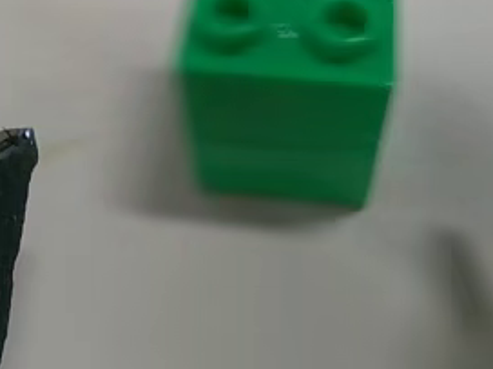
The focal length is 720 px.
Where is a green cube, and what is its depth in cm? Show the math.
Pixel: (289, 37)
Opposite edges: (181, 45), (394, 67)
Size in pixels = sqrt((394 - 181)^2 + (67 - 45)^2) = 214 px
Physical size: about 3.1 cm
Distance = focal length * physical size / size in pixels = 720 * 3.1 / 214 = 10.4 cm
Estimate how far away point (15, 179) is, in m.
0.09
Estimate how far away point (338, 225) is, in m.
0.12
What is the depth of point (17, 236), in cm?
9.4
